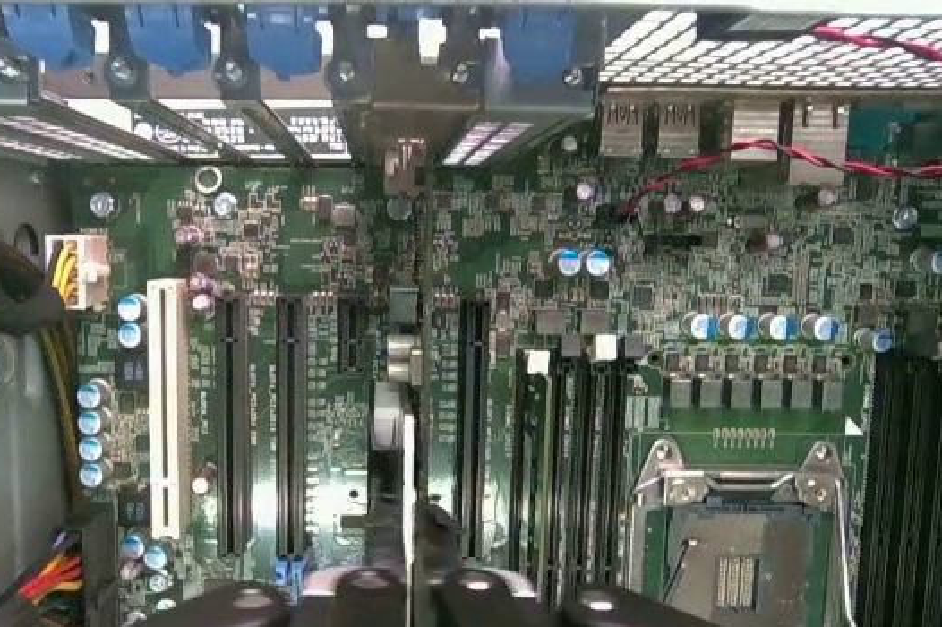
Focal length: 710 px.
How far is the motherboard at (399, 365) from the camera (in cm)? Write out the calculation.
Physical size ≈ 27.3 cm
Opposite edges: (79, 342), (870, 399)
Size in the image = √((870 - 79)² + (399 - 342)²) = 793 px
Distance from the camera = focal length × physical size / size in the image = 710 × 27.3 / 793 = 24.4 cm
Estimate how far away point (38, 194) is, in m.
0.23
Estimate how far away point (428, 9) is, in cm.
11.9
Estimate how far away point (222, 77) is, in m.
0.13
